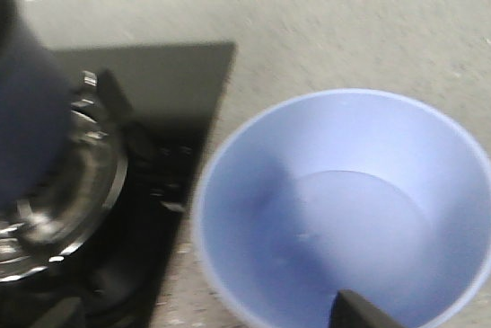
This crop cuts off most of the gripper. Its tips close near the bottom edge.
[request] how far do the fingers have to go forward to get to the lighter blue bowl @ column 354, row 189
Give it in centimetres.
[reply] about 16.9 centimetres
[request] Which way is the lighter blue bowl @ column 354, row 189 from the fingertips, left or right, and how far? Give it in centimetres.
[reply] right 9.4 centimetres
